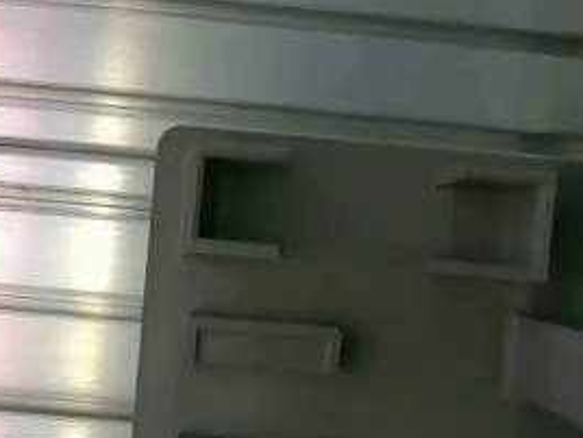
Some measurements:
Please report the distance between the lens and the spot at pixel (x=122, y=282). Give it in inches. roughly 13.1in
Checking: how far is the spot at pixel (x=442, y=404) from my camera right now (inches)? roughly 13.2in
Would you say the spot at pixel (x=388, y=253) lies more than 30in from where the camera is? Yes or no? no
